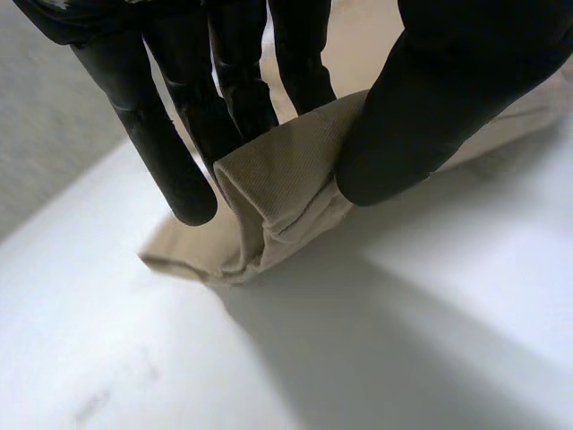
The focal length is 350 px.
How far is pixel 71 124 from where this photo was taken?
651 millimetres

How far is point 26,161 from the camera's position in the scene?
632mm

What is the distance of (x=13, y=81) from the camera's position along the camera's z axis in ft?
1.93

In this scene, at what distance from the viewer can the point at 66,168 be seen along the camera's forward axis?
2.194 feet

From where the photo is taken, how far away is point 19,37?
22.58 inches

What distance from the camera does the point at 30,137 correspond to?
0.62 metres

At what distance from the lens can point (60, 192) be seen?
67.1 cm

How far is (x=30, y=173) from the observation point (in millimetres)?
641
